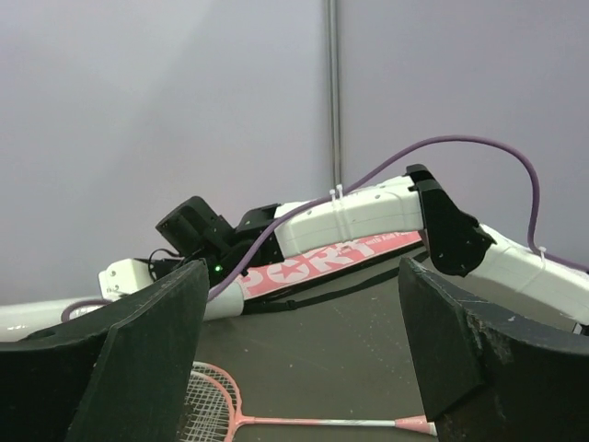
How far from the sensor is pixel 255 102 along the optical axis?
2.964 feet

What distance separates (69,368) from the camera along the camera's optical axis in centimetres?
6.2

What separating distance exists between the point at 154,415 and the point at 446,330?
0.083 metres

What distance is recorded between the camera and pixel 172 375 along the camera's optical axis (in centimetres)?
10.9

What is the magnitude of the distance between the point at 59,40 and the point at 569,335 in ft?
2.495

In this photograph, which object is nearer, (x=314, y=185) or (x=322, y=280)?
(x=322, y=280)

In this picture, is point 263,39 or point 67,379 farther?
point 263,39

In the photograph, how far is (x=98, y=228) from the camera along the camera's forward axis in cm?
72.1

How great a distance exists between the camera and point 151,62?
0.701 m

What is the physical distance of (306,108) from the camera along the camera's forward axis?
1036mm

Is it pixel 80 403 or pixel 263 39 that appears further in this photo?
pixel 263 39

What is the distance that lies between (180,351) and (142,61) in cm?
72.4

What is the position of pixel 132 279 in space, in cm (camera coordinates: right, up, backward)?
(-21.6, -7.5, -46.2)

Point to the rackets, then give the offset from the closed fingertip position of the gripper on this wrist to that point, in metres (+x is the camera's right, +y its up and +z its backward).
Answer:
[304,422], offset (0.006, -0.263, -0.353)

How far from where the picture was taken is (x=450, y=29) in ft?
2.620

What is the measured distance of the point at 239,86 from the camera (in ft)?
2.813

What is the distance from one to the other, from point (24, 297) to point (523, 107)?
1.063 metres

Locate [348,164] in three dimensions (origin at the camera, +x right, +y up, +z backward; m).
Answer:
(0.159, 0.185, -1.163)
